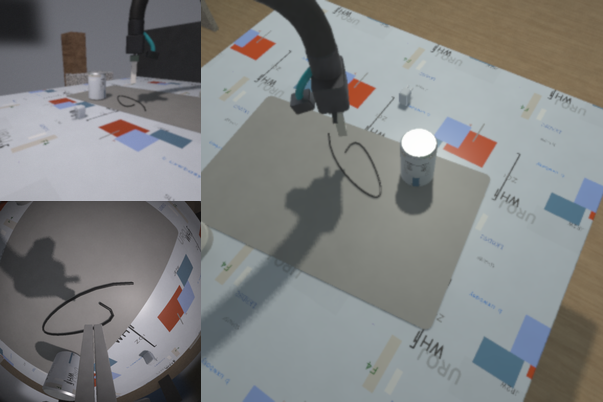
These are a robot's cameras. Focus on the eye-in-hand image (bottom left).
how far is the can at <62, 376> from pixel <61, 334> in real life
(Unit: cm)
Going straight from pixel <61, 334> to the can at <62, 376> covers 9.1 centimeters.

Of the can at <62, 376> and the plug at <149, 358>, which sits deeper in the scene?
Between the can at <62, 376> and the plug at <149, 358>, the one lying at greater depth is the plug.

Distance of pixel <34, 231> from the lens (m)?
From the viewpoint of this photo, pixel <34, 231> is 0.120 meters away.

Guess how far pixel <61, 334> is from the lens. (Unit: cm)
Pixel <61, 334> lies at roughly 18.0 centimeters from the camera.

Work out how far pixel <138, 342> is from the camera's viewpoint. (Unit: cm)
The estimated depth of pixel <138, 342> from the camera is 20.5 centimeters.

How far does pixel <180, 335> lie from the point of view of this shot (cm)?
Relative to the camera, pixel <180, 335> sits at a depth of 21.8 centimeters.

